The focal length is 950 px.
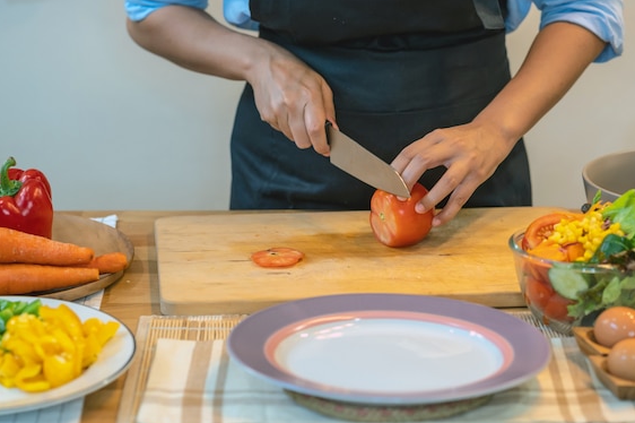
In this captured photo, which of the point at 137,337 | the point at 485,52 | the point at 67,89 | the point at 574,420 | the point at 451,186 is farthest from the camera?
the point at 67,89

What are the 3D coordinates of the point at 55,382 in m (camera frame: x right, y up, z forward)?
(-0.26, -0.17, 0.95)

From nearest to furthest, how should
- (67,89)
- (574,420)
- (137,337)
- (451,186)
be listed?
1. (574,420)
2. (137,337)
3. (451,186)
4. (67,89)

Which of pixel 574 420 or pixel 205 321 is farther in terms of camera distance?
pixel 205 321

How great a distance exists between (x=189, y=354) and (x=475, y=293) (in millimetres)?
406

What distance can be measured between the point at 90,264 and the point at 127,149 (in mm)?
1180

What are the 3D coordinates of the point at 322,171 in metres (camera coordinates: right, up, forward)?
(0.01, 0.07, 1.70)

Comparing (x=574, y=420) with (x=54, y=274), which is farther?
(x=54, y=274)

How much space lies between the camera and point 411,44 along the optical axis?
1650mm

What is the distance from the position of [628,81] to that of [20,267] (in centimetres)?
175

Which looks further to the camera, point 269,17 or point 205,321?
point 269,17

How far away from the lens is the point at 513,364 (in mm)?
954

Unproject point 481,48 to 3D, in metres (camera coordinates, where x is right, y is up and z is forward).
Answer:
(0.29, 0.29, 1.70)

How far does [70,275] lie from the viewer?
126 cm

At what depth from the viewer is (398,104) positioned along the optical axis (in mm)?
1666

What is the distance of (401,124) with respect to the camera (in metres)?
1.67

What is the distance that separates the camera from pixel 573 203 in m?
2.59

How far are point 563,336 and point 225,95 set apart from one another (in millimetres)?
1473

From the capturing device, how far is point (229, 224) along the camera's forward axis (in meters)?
1.53

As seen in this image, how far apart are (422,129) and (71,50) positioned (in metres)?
1.08

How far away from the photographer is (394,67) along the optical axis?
5.40 ft

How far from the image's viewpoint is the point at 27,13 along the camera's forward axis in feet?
7.64

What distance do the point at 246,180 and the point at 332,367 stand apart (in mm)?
887
